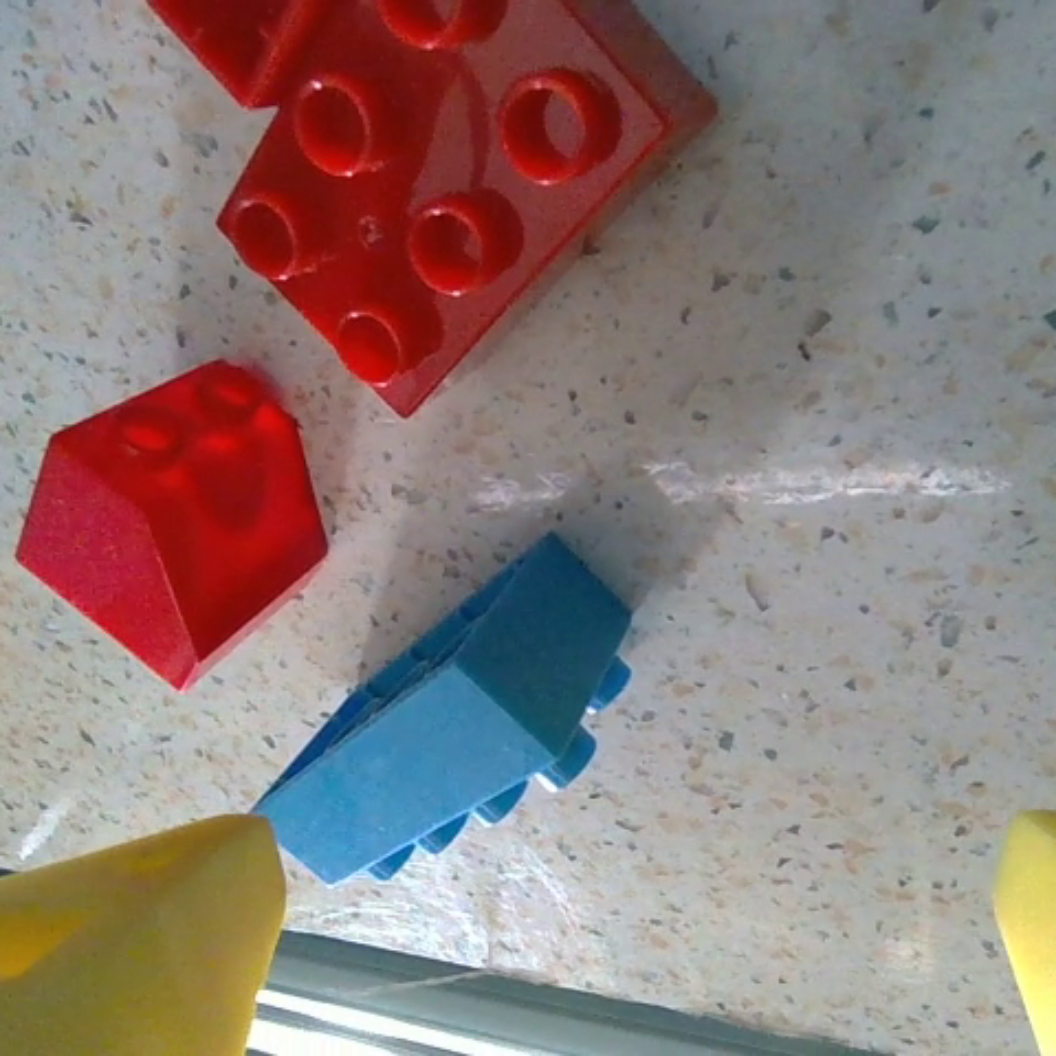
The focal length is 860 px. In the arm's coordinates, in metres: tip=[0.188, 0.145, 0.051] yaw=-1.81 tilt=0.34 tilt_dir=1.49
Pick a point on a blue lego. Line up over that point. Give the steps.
Blue lego: pixel (471, 713)
Where the gripper would land: (730, 630)
Offset right in the picture ≈ -0.026 m
Offset up in the picture ≈ 0.003 m
Picture right, in the arm's axes = (cos(yaw), sin(yaw)) = (cos(-1.81), sin(-1.81)) = (-0.237, -0.972)
Picture up, in the arm's axes = (-sin(yaw), cos(yaw)) = (0.972, -0.237)
Move = offset right × picture right + offset up × picture up = -0.026 × (-0.237, -0.972) + 0.003 × (0.972, -0.237) = (0.009, 0.025) m
Target = tip + move = (0.188, 0.145) + (0.009, 0.025) = (0.197, 0.170) m
Length of the move = √(0.009² + 0.025²) = 0.027 m
Lined up already (within 0.02 m)? 0.027 ≥ 0.02, so no
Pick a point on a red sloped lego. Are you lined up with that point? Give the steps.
Red sloped lego: pixel (172, 526)
Where the gripper would land: (730, 630)
Offset right in the picture ≈ -0.072 m
Offset up in the picture ≈ 0.021 m
Picture right, in the arm's axes = (cos(yaw), sin(yaw)) = (cos(-1.81), sin(-1.81)) = (-0.237, -0.972)
Picture up, in the arm's axes = (-sin(yaw), cos(yaw)) = (0.972, -0.237)
Move = offset right × picture right + offset up × picture up = -0.072 × (-0.237, -0.972) + 0.021 × (0.972, -0.237) = (0.037, 0.065) m
Target = tip + move = (0.188, 0.145) + (0.037, 0.065) = (0.225, 0.210) m
Length of the move = √(0.037² + 0.065²) = 0.075 m
Lined up (within 0.02 m)? 0.075 ≥ 0.02, so no
